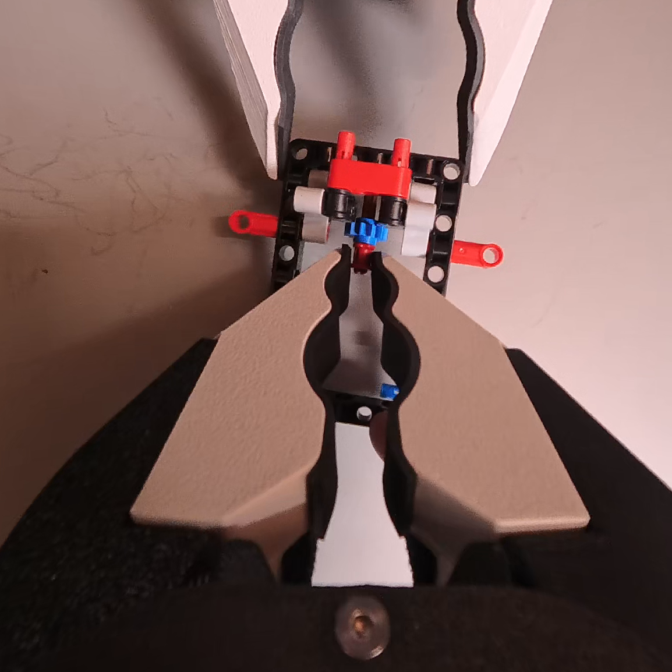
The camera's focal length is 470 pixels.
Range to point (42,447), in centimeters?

16.1 cm.

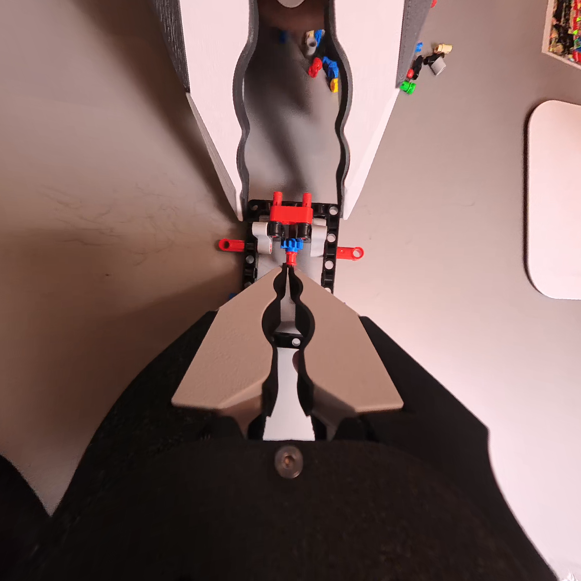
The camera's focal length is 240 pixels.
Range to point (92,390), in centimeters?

14.2 cm.

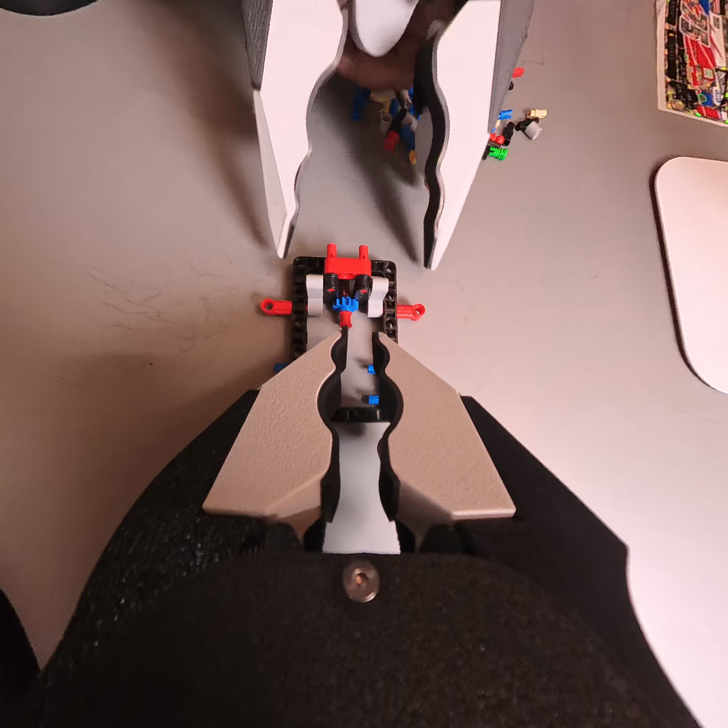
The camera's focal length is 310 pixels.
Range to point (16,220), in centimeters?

16.4 cm.

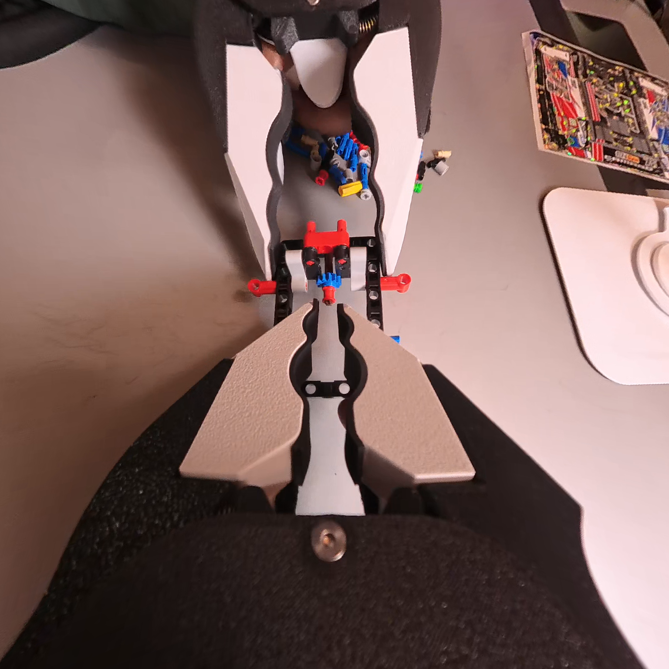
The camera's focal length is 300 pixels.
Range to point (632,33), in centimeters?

36.8 cm.

